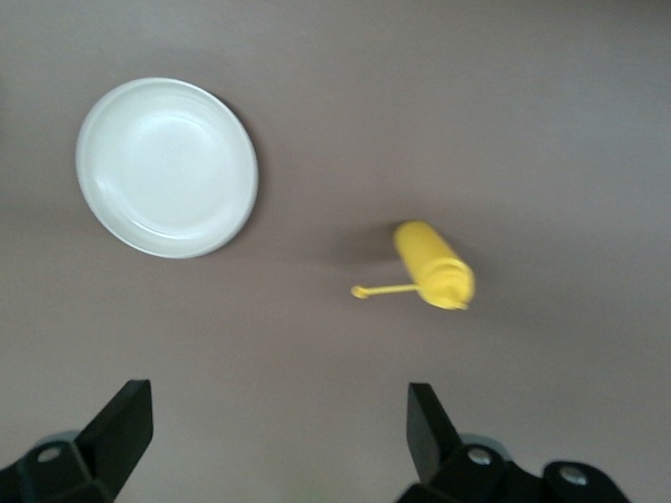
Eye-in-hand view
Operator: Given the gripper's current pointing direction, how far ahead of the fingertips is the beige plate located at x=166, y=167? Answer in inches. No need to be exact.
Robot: about 14 inches
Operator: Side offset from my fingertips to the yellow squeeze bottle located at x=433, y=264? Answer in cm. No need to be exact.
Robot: right: 12 centimeters
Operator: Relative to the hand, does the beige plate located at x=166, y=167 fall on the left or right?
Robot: left
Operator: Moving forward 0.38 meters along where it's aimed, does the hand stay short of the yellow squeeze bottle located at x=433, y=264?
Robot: no
